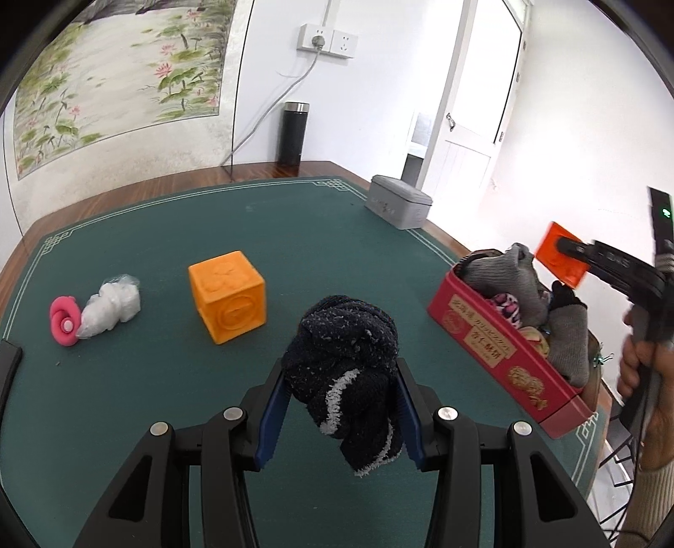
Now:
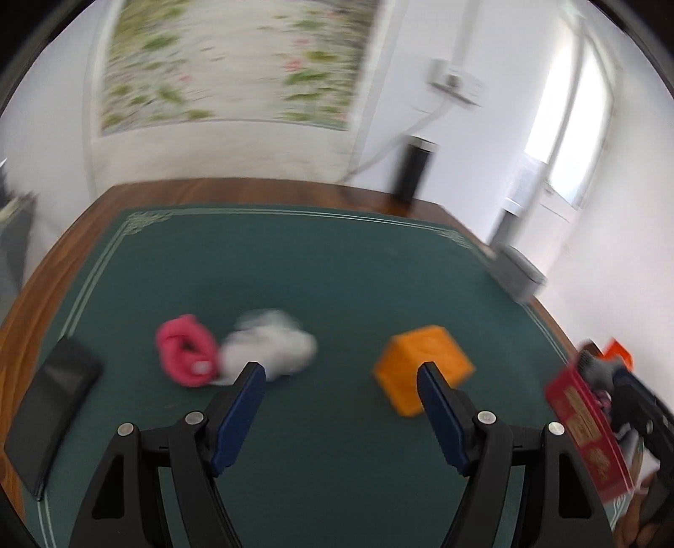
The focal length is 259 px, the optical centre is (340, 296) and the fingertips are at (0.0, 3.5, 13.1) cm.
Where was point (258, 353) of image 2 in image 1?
[99, 305]
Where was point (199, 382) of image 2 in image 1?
[69, 339]
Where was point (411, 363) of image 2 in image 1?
[197, 287]
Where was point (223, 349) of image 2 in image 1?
[84, 310]
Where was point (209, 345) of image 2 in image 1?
[75, 310]
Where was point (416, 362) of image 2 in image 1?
[200, 284]
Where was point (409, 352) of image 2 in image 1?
[195, 277]
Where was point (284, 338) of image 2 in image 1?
[118, 291]
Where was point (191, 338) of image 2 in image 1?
[64, 309]
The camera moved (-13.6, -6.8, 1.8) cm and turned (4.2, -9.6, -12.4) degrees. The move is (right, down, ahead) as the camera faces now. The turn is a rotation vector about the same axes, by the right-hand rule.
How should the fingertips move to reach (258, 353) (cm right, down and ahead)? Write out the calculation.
Match in image 1: (99, 305)
Lens distortion: too large to triangulate
Depth ~ 18.6 cm
Right of the camera ~ -6.2 cm
Down from the camera ~ 4.3 cm
Offset = (right, down, depth) - fingertips = (-6.2, 4.3, 18.6) - (0.0, 3.5, 13.1) = (-6.2, 0.8, 5.5) cm
Would the fingertips close on that exact spot? no
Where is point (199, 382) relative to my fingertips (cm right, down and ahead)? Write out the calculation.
Match in image 1: (69, 339)
Lens distortion: too large to triangulate
Depth ~ 17.1 cm
Right of the camera ~ -10.9 cm
Down from the camera ~ 6.6 cm
Offset = (right, down, depth) - fingertips = (-10.9, 6.6, 17.1) - (0.0, 3.5, 13.1) = (-10.9, 3.1, 4.0) cm
Would the fingertips close on that exact spot? no
